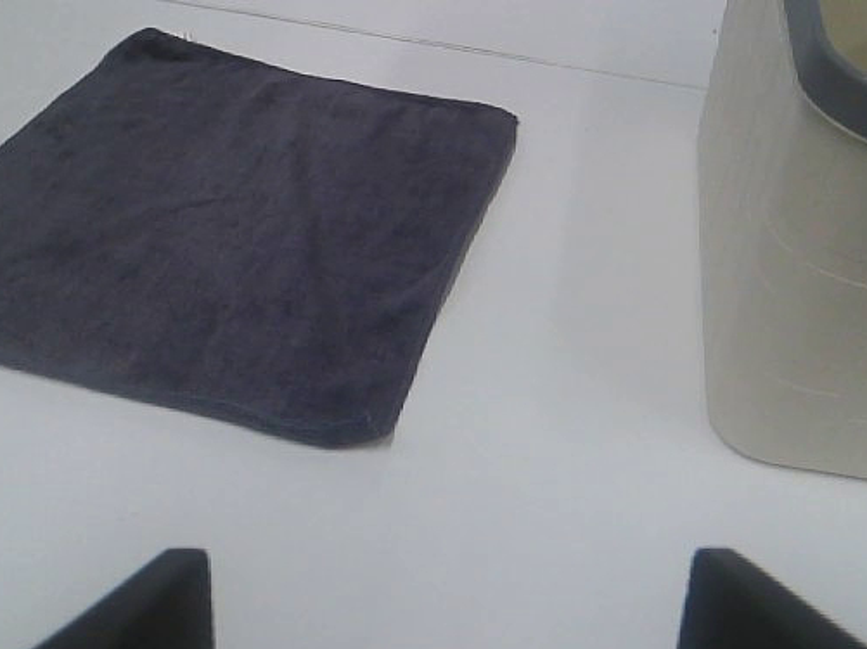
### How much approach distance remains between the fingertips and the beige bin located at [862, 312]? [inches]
Approx. 9.0 inches.

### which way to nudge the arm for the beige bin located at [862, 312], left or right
My answer: right.

